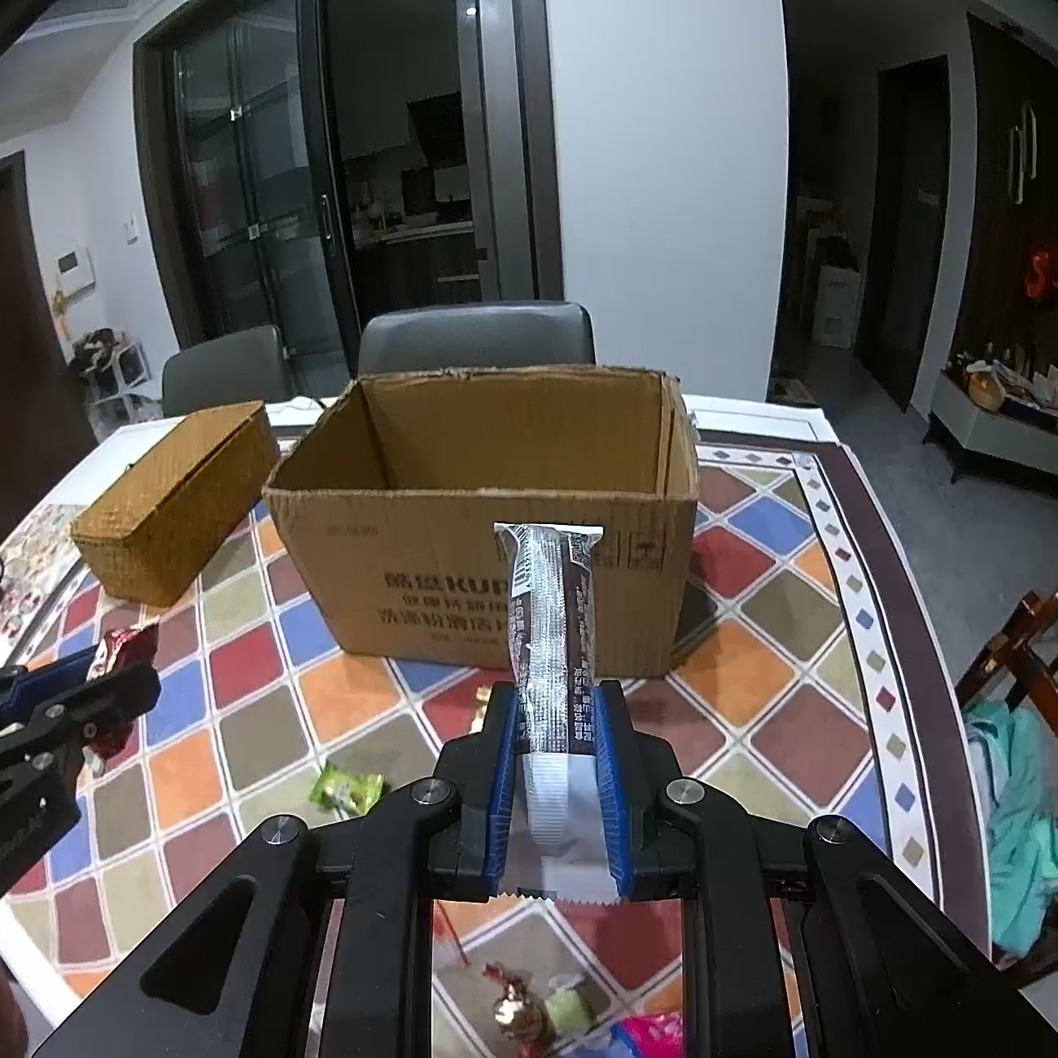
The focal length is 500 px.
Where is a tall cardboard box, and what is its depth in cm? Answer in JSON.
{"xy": [386, 504], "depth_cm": 23.5}
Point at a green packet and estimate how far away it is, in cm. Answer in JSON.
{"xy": [346, 791], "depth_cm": 25.5}
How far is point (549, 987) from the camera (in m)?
0.183
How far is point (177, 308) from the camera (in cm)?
137.5
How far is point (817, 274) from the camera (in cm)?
258.8
